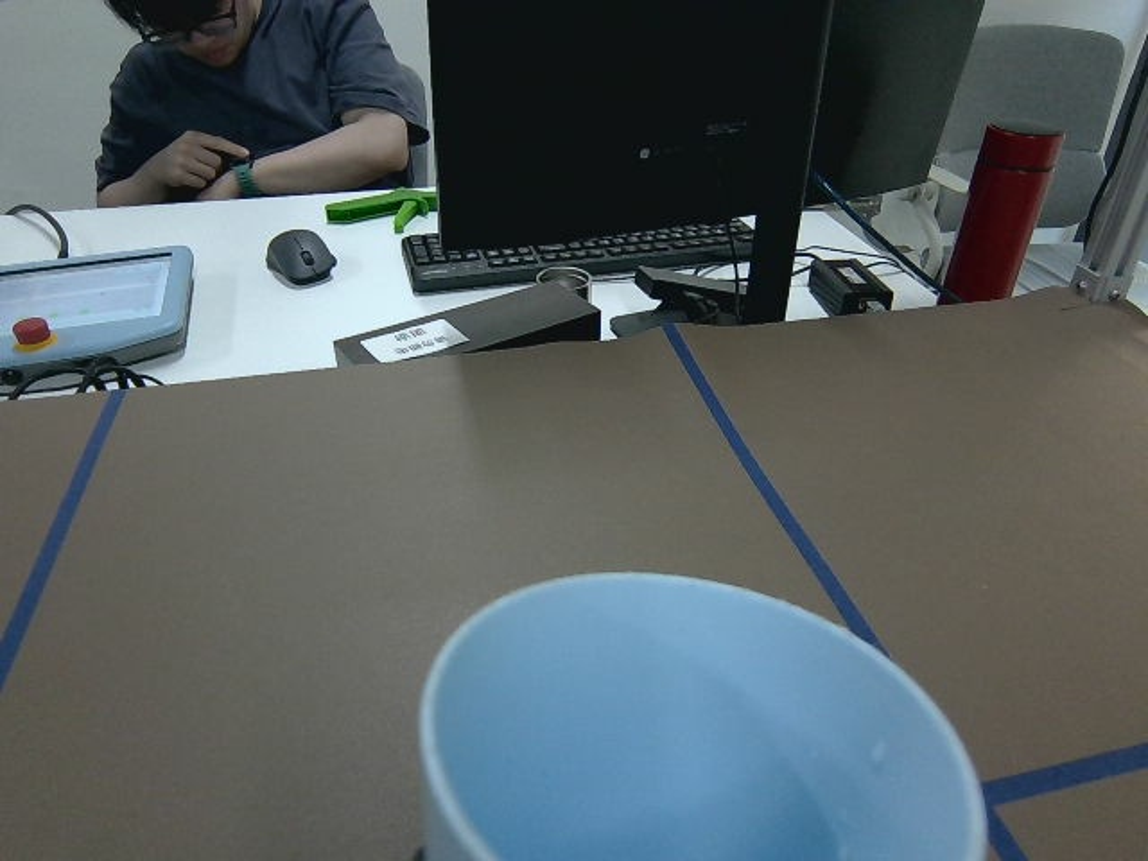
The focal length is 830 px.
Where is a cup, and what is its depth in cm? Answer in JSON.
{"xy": [668, 668], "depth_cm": 17.2}
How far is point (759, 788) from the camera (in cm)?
16.5
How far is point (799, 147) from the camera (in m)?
0.65
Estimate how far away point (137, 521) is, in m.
0.46
